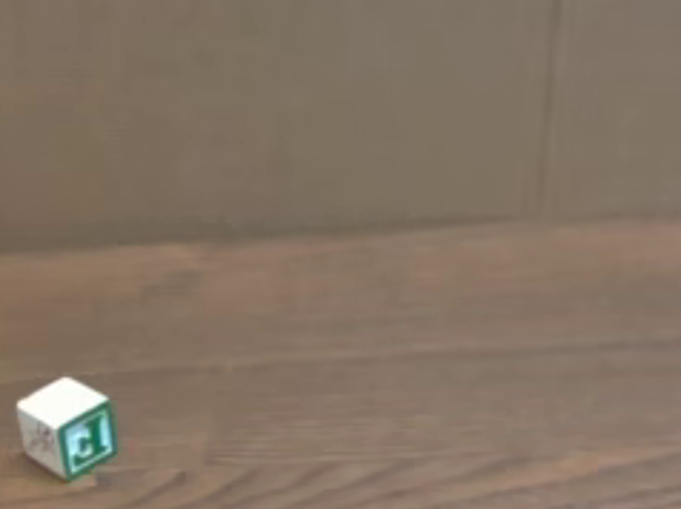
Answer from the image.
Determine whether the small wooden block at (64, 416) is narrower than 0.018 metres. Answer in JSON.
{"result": false}
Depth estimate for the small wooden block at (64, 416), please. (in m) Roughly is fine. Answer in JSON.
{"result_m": 0.39}
